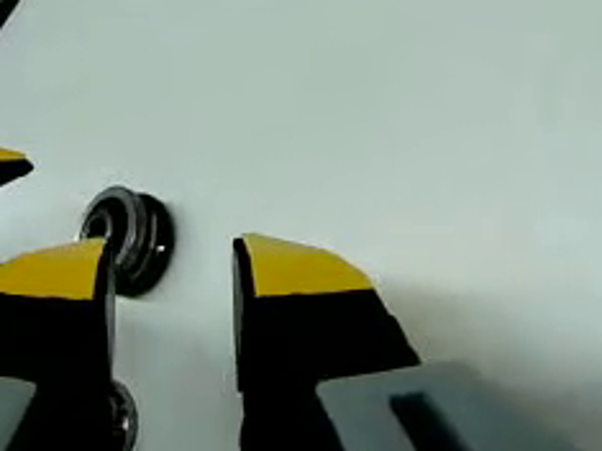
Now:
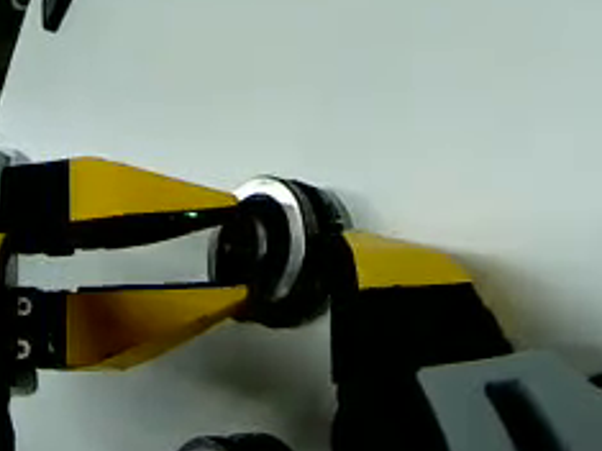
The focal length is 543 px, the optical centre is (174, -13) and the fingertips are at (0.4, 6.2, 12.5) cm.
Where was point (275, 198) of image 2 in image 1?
[129, 197]
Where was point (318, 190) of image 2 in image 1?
[160, 197]
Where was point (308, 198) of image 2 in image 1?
[152, 200]
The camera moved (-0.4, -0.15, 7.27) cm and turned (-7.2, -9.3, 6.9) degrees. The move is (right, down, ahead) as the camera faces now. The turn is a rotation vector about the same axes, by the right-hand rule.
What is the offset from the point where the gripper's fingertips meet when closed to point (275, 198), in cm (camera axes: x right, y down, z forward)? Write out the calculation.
Match in image 1: (129, 197)
Lens distortion: large, but it mostly cancels out here
Corrected for the turn = (129, 197) rotated by (7.2, 9.3, -6.9) degrees = (238, 121)
Shift in y = 121 − 198 = -77 px
Pixels from centre = 121 − (-13) = 134 px
Depth = (focal length × move down − pixels from centre × move ahead) ÷ shift = (543 × (-0.15) − 134 × 7.27) ÷ (-77) = (-81.45 − 974.18) ÷ (-77) = -1055.63 ÷ (-77) = 13.7 cm
Right of the camera ≈ 2.7 cm
Down from the camera ≈ 5.7 cm
Offset = (right, down, depth) − fingertips = (2.7, 5.7, 13.7) − (0.4, 6.2, 12.5) = (2.3, -0.5, 1.2) cm
Between the fingers? maybe
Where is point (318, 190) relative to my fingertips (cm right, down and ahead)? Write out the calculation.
Match in image 1: (160, 197)
Lens distortion: large, but it mostly cancels out here
Corrected for the turn = (160, 197) rotated by (7.2, 9.3, -6.9) degrees = (268, 119)
Shift in y = 119 − 190 = -71 px
Pixels from centre = 119 − (-13) = 132 px
Depth = (focal length × move down − pixels from centre × move ahead) ÷ shift = (543 × (-0.15) − 132 × 7.27) ÷ (-71) = (-81.45 − 959.64) ÷ (-71) = -1041.09 ÷ (-71) = 14.7 cm
Right of the camera ≈ 4.2 cm
Down from the camera ≈ 5.9 cm
Offset = (right, down, depth) − fingertips = (4.2, 5.9, 14.7) − (0.4, 6.2, 12.5) = (3.8, -0.3, 2.2) cm
Between the fingers? no
